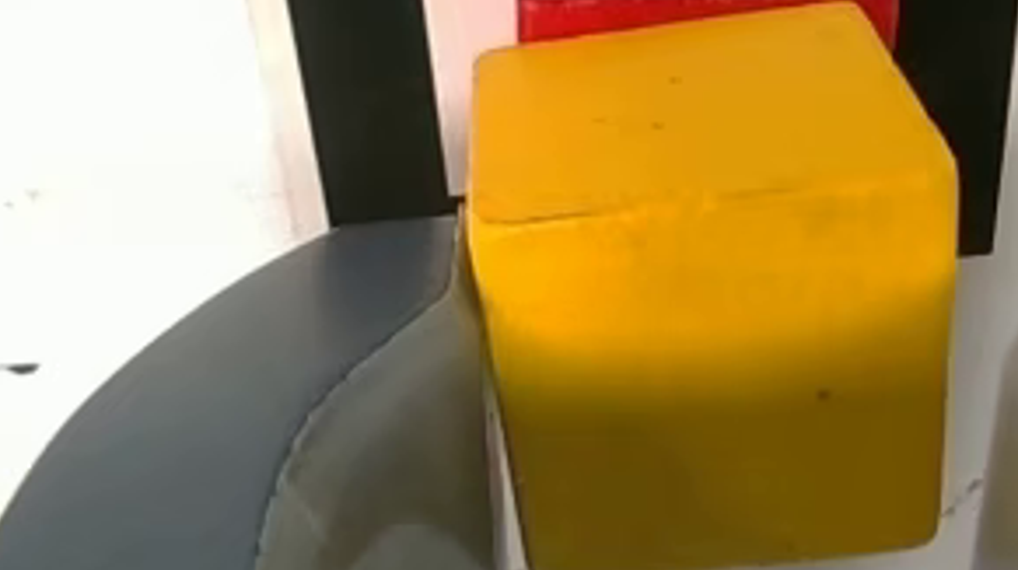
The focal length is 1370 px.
1. The yellow cube at (708,208) narrower than 2 cm? Reply YES or NO.
NO
2. State which way the yellow cube at (708,208) must move sideways for it to be horizontally centred in the photo.
left
